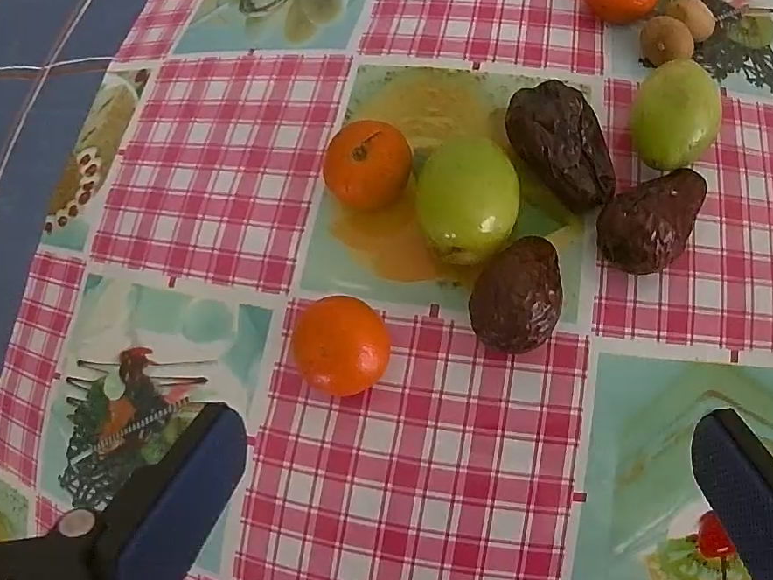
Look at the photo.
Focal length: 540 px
[request] To spot the dark brown wrinkled avocado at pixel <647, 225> near the end of an edge-to-edge sweep of the photo, should the sweep begin at the right or left edge?
[reply] left
[request] Which vertical edge of the picture, right or left, is furthest from the dark brown wrinkled avocado?
[reply] left
[request] Would someone who claims the dark fruit at pixel <550, 122> lies left of the image centre be mistaken?
[reply] yes
[request] If I poke the right side of the dark fruit at pixel <550, 122>, as seen in the image, does it move closer to the orange at pixel <341, 344>?
[reply] yes
[request] Trimming the picture strip by strip from its bottom, does the orange at pixel <341, 344> survive longer than the dark brown wrinkled avocado?
[reply] no
